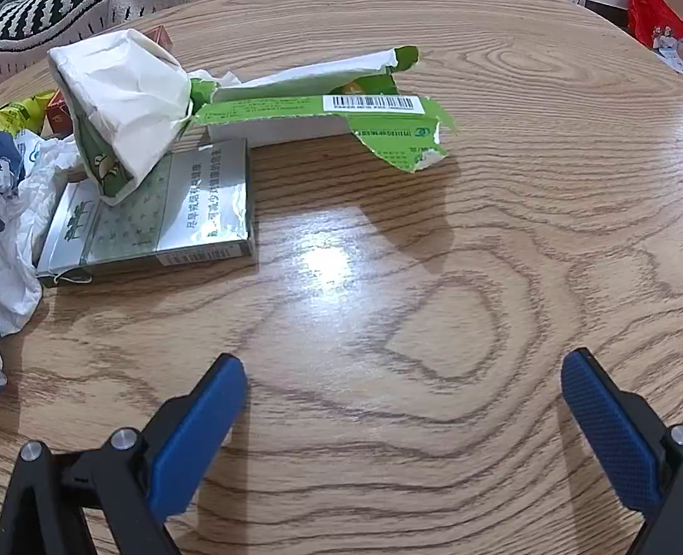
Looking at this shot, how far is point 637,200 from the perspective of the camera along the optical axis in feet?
0.486

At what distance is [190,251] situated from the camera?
13.6cm

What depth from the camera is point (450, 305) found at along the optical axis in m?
0.130

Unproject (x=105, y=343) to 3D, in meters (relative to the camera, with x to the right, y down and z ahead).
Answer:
(-0.094, 0.027, 0.130)

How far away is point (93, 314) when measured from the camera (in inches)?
5.40

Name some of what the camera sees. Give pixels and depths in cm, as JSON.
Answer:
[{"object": "flat silver-green box", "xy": [163, 213], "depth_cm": 14.0}, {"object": "torn green-white carton", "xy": [301, 102], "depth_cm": 15.1}]

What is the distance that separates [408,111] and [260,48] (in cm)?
15.9

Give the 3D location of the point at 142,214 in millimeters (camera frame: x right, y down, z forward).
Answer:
(-82, -24, 141)

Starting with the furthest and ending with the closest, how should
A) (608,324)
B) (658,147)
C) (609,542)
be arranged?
1. (658,147)
2. (608,324)
3. (609,542)

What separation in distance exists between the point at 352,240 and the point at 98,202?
0.383 feet

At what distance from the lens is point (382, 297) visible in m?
0.133

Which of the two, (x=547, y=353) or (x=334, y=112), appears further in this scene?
(x=334, y=112)

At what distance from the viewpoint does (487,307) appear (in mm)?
128

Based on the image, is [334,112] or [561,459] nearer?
[561,459]

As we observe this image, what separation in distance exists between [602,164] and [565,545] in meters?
0.178

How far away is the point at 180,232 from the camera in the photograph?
0.445 feet

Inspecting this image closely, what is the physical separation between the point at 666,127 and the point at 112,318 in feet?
1.106

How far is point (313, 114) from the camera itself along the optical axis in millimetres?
144
